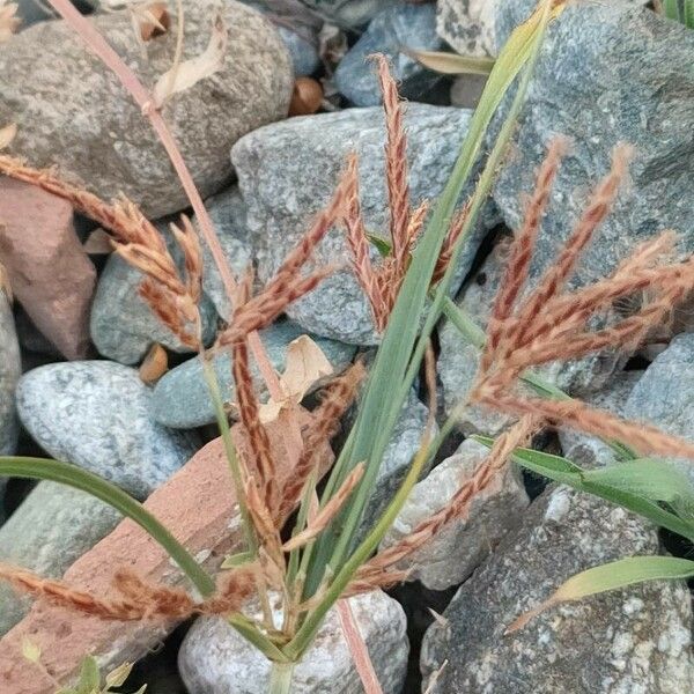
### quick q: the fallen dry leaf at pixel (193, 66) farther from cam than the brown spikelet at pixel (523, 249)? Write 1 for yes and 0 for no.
1

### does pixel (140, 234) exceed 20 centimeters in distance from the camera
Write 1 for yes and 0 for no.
0

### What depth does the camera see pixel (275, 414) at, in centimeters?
Depth: 16.9 centimeters.

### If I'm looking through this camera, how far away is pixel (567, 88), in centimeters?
Approximately 27.0 centimeters.

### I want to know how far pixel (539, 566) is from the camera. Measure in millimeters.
263 millimeters, roughly.

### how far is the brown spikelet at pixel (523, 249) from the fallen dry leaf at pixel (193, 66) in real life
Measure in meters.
Somewhere around 0.062 meters.

